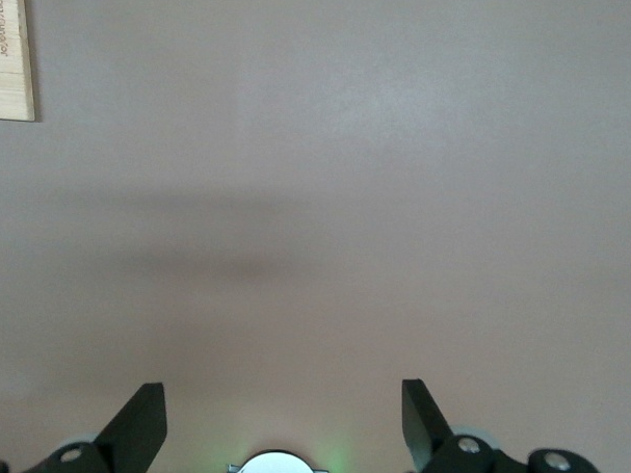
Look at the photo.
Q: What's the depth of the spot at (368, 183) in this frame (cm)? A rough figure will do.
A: approx. 60cm
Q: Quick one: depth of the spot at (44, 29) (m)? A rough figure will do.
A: approx. 0.56m
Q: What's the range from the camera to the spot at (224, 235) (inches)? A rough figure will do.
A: approx. 24in
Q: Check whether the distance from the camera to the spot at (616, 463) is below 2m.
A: yes
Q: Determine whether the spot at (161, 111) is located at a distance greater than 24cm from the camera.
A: yes
